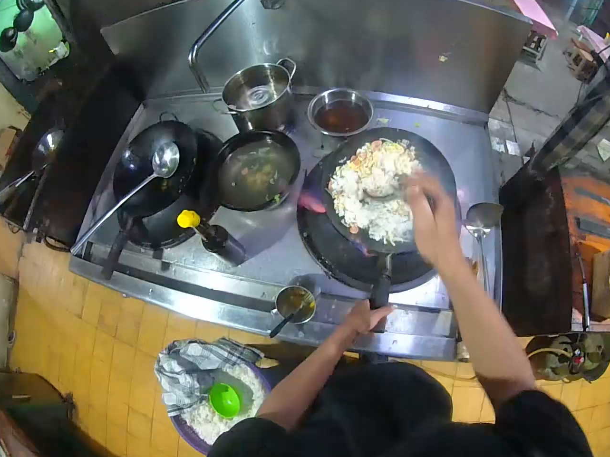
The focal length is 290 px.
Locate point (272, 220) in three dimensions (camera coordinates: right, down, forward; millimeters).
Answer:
(-96, -25, 871)

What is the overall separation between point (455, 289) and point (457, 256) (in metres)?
0.043

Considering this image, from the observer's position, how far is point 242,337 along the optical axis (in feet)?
4.424

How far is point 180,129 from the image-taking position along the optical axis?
0.884 metres

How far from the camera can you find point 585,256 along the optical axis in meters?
0.564

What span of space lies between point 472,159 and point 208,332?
1.450 metres

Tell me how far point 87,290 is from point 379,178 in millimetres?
2133

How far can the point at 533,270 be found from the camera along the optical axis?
821 millimetres

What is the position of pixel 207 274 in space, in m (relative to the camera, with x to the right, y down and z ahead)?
(-0.296, 0.135, 0.844)

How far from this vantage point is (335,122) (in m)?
0.933

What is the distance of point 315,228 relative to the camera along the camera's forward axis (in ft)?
2.575

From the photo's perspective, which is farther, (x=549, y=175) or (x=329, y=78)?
(x=329, y=78)

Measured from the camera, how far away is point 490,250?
0.744m

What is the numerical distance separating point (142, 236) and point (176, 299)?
240 mm

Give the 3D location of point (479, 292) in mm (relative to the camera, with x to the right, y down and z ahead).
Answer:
(224, 82, 325)

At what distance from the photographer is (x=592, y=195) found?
0.612 metres

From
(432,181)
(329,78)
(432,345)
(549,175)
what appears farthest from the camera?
(329,78)

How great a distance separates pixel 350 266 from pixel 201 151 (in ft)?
1.935

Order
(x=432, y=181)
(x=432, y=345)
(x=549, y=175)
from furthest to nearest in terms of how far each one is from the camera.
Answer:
(x=549, y=175) > (x=432, y=345) > (x=432, y=181)

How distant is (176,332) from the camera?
146.6cm

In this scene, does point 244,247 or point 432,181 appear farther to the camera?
point 244,247

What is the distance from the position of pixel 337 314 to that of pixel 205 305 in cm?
36.3
